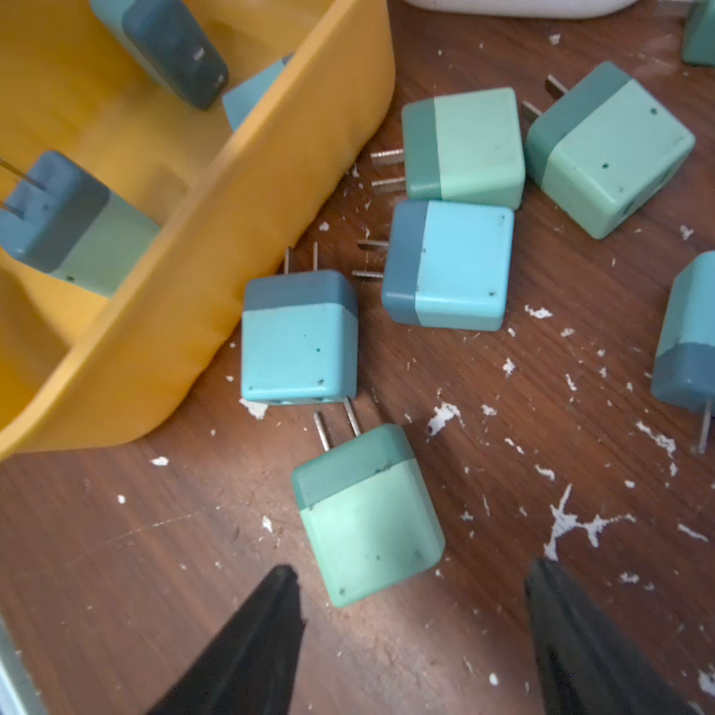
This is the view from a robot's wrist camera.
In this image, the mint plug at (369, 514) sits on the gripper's left.
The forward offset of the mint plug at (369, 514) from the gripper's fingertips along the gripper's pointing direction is 38 mm.
